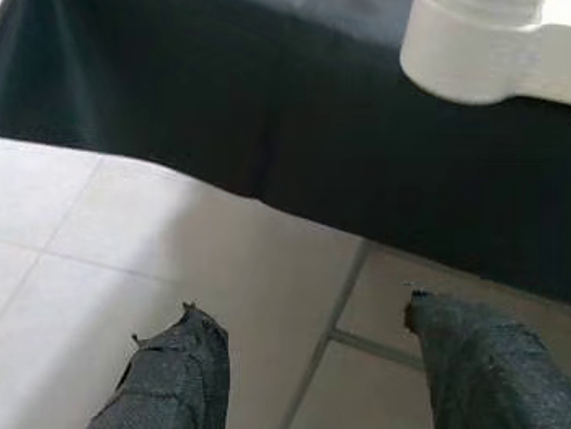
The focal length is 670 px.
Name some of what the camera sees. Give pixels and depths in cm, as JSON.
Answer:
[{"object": "thin metal leg", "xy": [302, 390], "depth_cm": 89.9}]

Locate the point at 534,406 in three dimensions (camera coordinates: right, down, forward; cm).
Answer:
(2.6, 2.0, 6.7)

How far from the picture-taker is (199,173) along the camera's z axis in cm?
41.4

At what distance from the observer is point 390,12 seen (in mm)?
381

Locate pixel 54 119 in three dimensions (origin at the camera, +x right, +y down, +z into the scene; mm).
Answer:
(-139, -57, 402)

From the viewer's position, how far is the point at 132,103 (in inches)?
16.05

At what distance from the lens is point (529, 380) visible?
71 millimetres

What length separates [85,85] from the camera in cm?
40.6

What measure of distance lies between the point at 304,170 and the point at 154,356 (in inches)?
12.14

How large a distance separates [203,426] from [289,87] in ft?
1.018

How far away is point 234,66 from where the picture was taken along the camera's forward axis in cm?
37.6

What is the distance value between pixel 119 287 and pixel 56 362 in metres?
0.160

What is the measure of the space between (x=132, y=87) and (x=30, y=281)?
2.247 feet

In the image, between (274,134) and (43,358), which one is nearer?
(274,134)

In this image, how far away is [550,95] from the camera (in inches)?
11.96

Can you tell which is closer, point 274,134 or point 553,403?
point 553,403

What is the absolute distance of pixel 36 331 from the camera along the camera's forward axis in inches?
36.69

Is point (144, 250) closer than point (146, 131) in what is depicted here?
No
